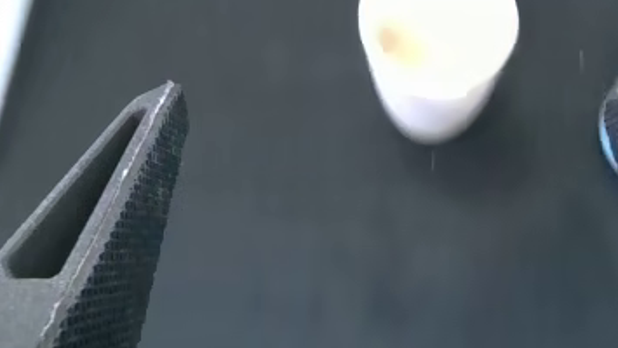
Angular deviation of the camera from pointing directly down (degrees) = 22
